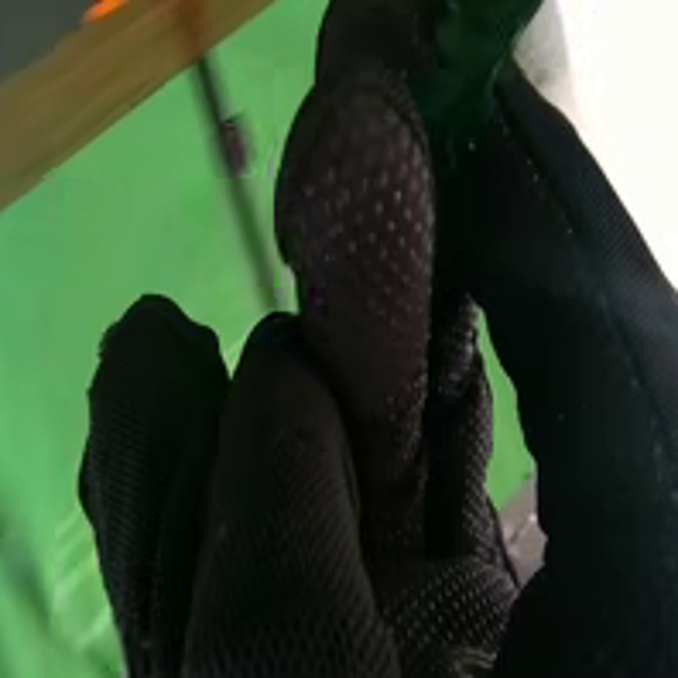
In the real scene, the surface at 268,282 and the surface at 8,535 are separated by 1127 millimetres, point to point.
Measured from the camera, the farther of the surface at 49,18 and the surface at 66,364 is the surface at 66,364.
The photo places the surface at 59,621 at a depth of 1112 millimetres.
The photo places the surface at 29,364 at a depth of 1053 millimetres.
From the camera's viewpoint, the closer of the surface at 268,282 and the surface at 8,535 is the surface at 268,282.
